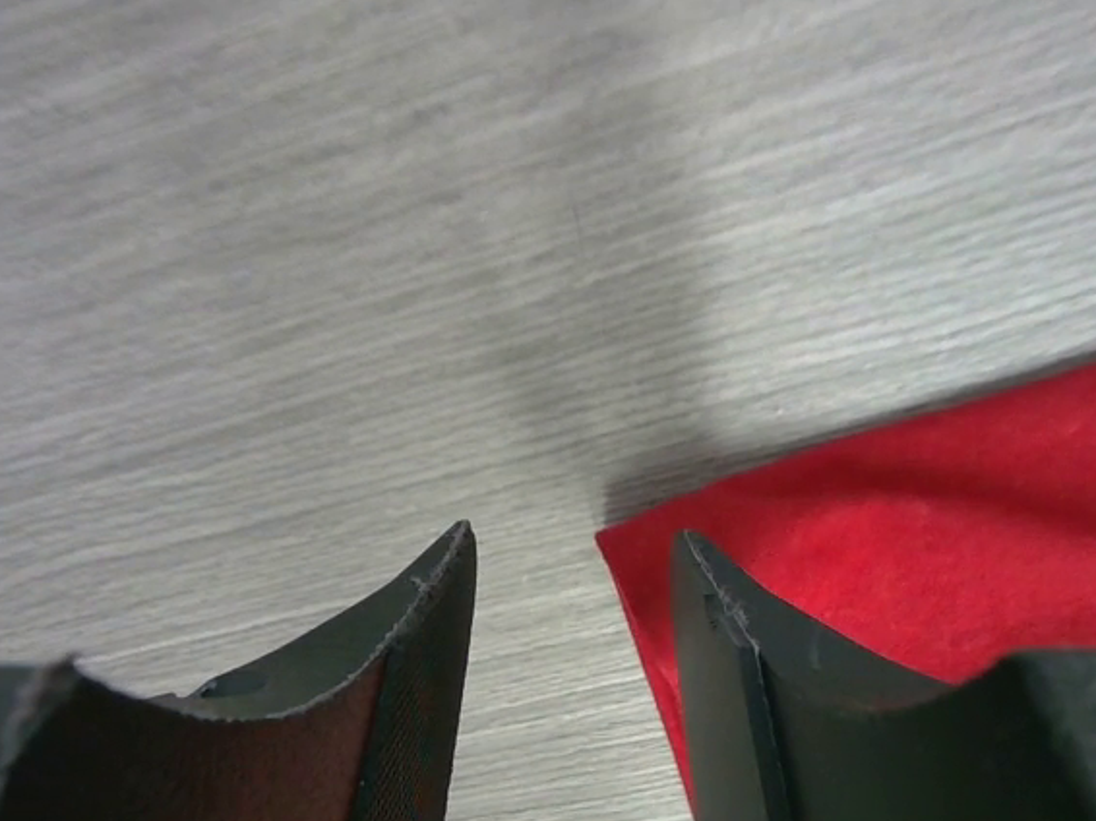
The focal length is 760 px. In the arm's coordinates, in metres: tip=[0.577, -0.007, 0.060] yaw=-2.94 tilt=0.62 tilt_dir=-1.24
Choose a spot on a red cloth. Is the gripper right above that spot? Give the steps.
Red cloth: pixel (1033, 516)
Going straight down, the gripper lands at: (593, 481)
Gap right in the image ~ 0.103 m
Gap up in the image ~ -0.005 m
Image right, in the arm's axes = (cos(yaw), sin(yaw)) = (cos(-2.94), sin(-2.94)) = (-0.980, -0.200)
Image up, in the arm's axes = (-sin(yaw), cos(yaw)) = (0.200, -0.980)
Move = gap right * image right + gap up * image up = 0.103 * (-0.980, -0.200) + (-0.005) * (0.200, -0.980) = (-0.102, -0.016) m
Target = tip + move = (0.577, -0.007) + (-0.102, -0.016) = (0.475, -0.023) m
Distance to move = sqrt((-0.102)**2 + (-0.016)**2) = 0.103 m
Lined up (within 0.02 m)? 0.103 >= 0.02, so no
